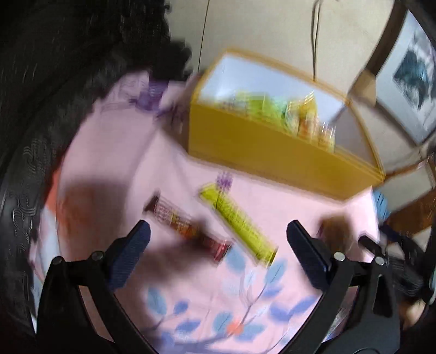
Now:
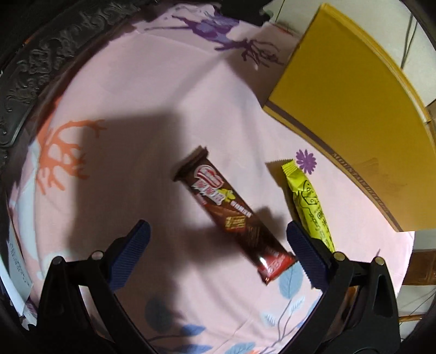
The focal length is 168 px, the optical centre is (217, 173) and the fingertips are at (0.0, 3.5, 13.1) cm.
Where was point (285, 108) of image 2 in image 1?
[202, 151]
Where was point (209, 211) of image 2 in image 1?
[170, 226]
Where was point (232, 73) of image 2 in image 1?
[165, 140]
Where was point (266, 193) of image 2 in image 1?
[198, 209]
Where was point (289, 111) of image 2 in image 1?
[205, 152]
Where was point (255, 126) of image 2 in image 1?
[183, 171]
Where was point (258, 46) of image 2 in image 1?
[180, 110]
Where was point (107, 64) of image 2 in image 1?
[84, 146]
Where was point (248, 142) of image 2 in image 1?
[181, 182]
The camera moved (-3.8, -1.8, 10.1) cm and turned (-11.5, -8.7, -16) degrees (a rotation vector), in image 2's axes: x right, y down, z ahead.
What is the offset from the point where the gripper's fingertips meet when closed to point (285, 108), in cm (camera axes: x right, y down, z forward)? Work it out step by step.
In image 1: (202, 151)
Lens distortion: too large to triangulate
Estimated depth ≈ 13.7 cm
Right of the camera ≈ 6.2 cm
Down from the camera ≈ -6.0 cm
From the fingertips = (right, down, depth) - fingertips = (6.2, -6.0, 13.7) - (0.0, 3.5, 13.1) = (6.2, -9.5, 0.6) cm
Would closing now pinch that exact spot? no
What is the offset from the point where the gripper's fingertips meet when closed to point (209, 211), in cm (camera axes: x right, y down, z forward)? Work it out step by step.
In image 1: (170, 226)
Lens distortion: too large to triangulate
Estimated depth ≈ 11.8 cm
Right of the camera = (x - centre x) × depth / focal length = (209 - 217) × 11.8 / 168 = -0.6 cm
Down from the camera = (y - centre y) × depth / focal length = (211 - 173) × 11.8 / 168 = 2.7 cm
From the fingertips = (right, down, depth) - fingertips = (-0.6, 2.7, 11.8) - (0.0, 3.5, 13.1) = (-0.6, -0.8, -1.3) cm
Would closing now pinch that exact spot? maybe
